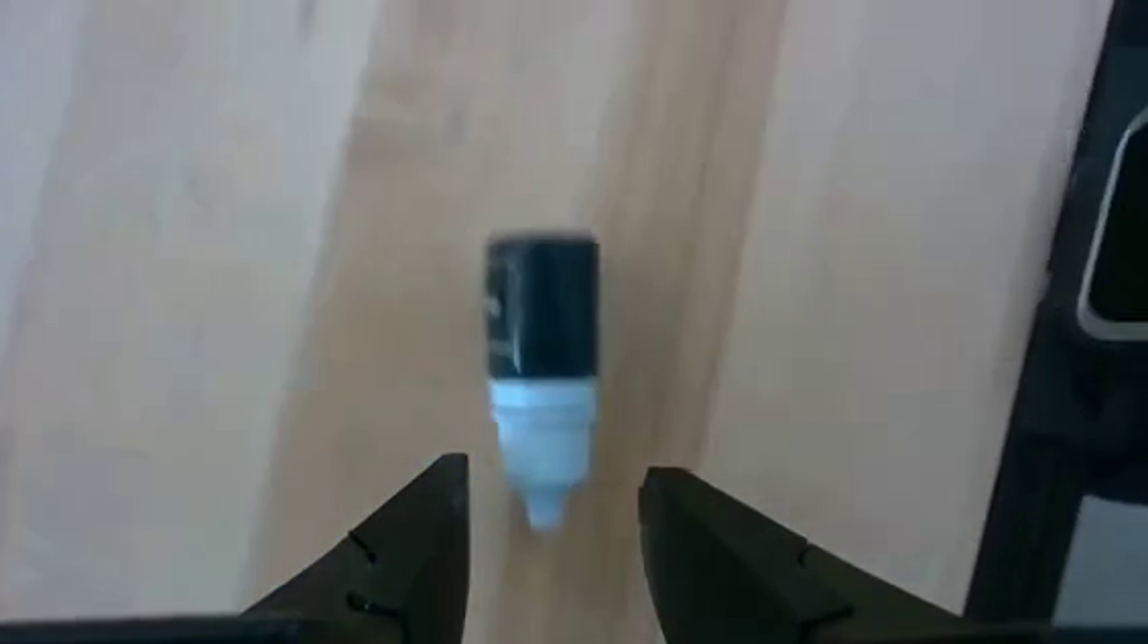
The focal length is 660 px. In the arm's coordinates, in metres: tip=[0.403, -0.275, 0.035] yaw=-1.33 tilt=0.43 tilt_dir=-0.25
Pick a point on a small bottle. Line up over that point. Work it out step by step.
Small bottle: at (541, 285)
Where the gripper would land: (564, 487)
Gap right in the picture ~ -0.004 m
Gap up in the picture ~ 0.032 m
Picture right, in the arm's axes = (cos(yaw), sin(yaw)) = (cos(-1.33), sin(-1.33)) = (0.238, -0.971)
Picture up, in the arm's axes = (-sin(yaw), cos(yaw)) = (0.971, 0.238)
Move = gap right * picture right + gap up * picture up = -0.004 * (0.238, -0.971) + 0.032 * (0.971, 0.238) = (0.030, 0.011) m
New position = tip + move = (0.403, -0.275) + (0.030, 0.011) = (0.433, -0.264) m
Length of the move = sqrt(0.030**2 + 0.011**2) = 0.032 m
Lined up before the move (within 0.02 m)? 0.032 >= 0.02, so no
